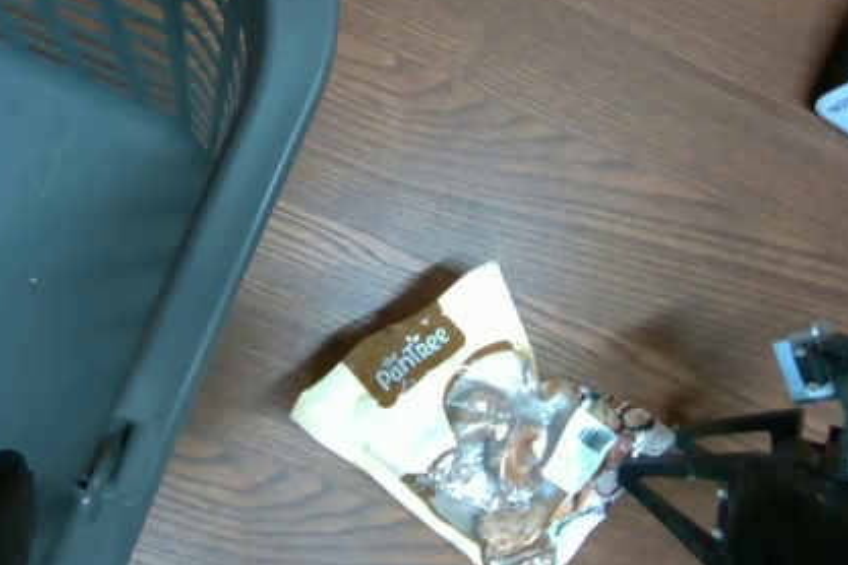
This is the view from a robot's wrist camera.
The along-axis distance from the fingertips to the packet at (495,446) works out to 251 mm.
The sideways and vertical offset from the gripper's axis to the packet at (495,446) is 77 mm to the right and 219 mm down.
